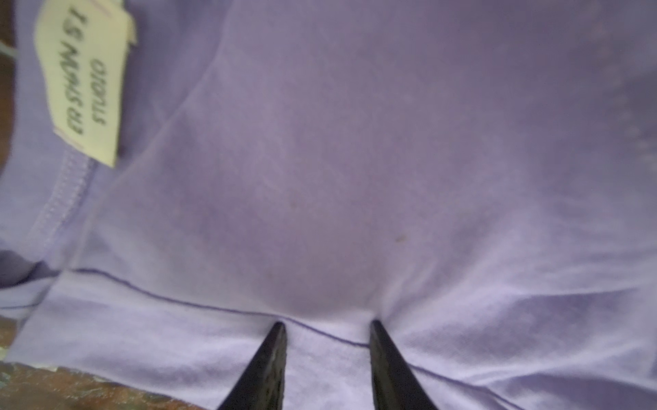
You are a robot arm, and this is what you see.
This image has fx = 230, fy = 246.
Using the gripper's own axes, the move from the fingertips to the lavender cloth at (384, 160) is 1.8cm to the right, 6.8cm up and 0.4cm forward.
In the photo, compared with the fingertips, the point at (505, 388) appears lower.
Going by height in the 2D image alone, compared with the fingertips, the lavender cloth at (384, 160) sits higher.
